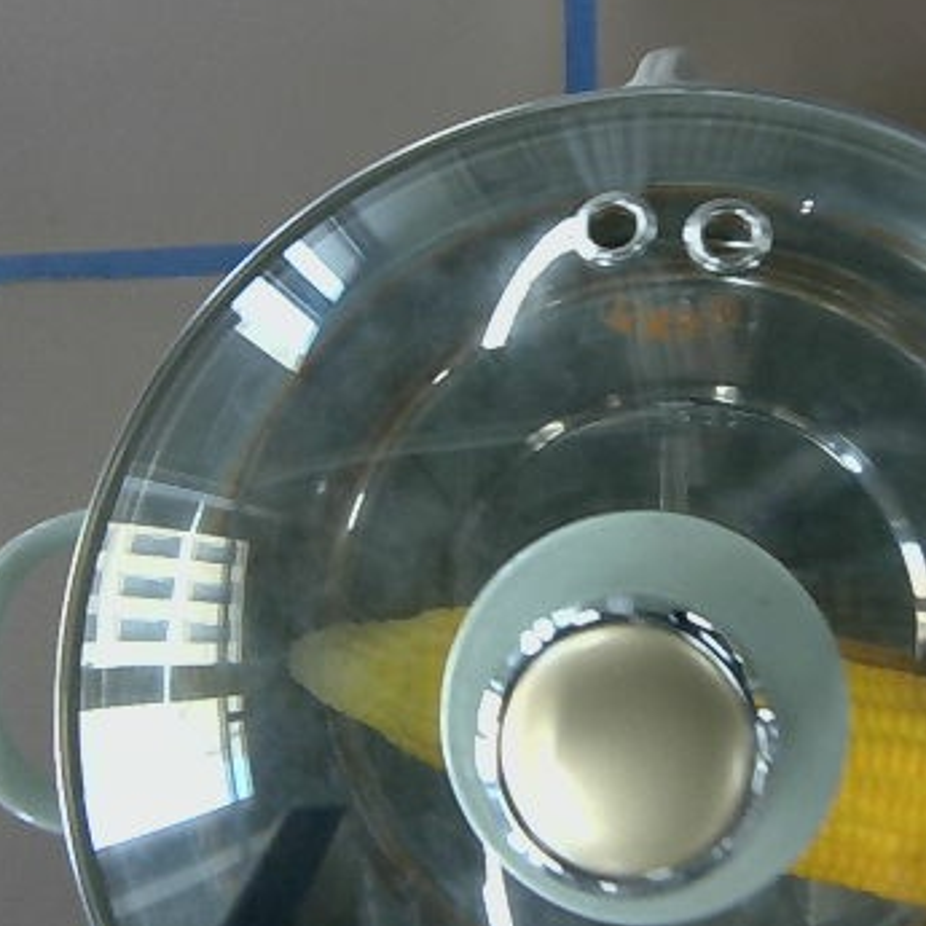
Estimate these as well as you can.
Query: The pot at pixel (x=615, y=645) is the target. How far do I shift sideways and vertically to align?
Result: left: 14 mm, up: 19 mm
